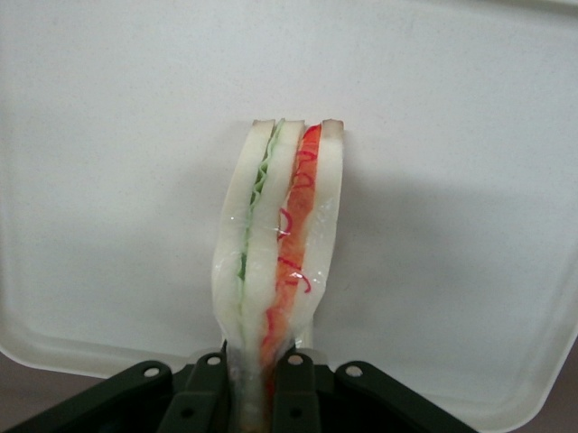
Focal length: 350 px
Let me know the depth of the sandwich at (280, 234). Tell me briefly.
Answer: About 5.4 inches from the camera.
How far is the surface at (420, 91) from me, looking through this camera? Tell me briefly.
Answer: Roughly 7.4 inches.
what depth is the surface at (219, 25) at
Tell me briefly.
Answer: That's 7.1 inches.
